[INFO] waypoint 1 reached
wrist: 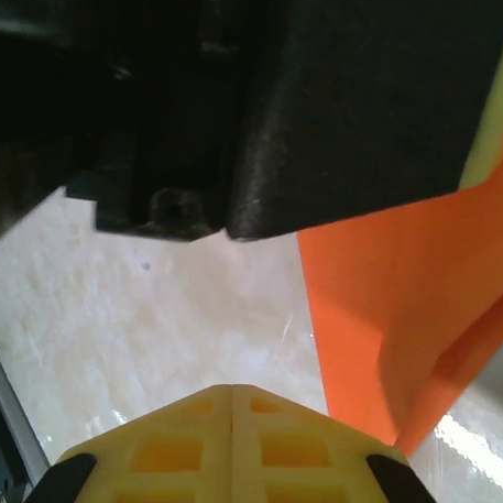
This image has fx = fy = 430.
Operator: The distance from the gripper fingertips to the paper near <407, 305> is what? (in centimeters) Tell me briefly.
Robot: roughly 5.2 cm
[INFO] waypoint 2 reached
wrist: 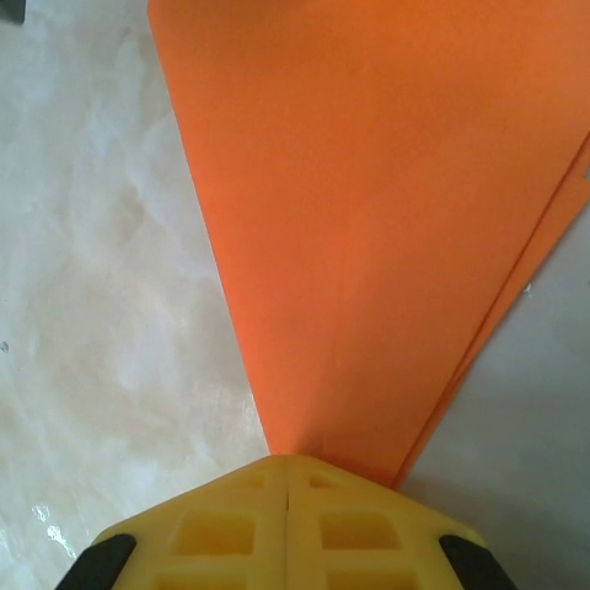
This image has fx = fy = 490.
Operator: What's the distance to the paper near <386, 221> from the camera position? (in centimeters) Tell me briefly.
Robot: 8.1 cm or so.
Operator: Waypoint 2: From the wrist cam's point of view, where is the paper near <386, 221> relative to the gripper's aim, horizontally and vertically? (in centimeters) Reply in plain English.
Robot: 1.6 cm right and 4.9 cm up in the end effector's frame.
